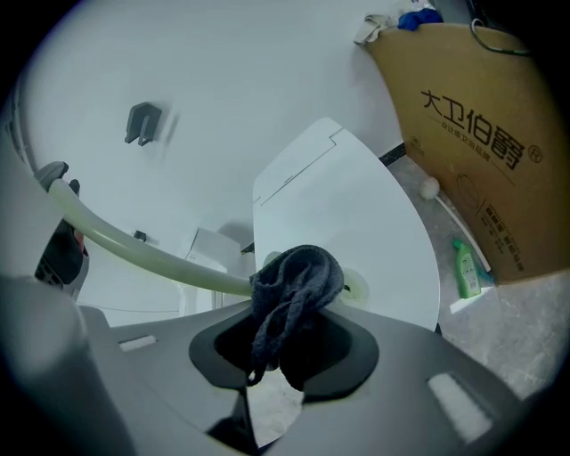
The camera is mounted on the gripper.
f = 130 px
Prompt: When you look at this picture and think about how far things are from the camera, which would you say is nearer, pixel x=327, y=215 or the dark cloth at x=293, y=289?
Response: dark cloth at x=293, y=289

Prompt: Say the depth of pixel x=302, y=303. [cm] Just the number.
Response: 7.6

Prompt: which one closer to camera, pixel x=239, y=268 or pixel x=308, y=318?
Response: pixel x=308, y=318

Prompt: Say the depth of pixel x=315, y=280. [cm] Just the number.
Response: 8.9

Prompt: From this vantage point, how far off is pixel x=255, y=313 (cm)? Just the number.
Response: 7.6

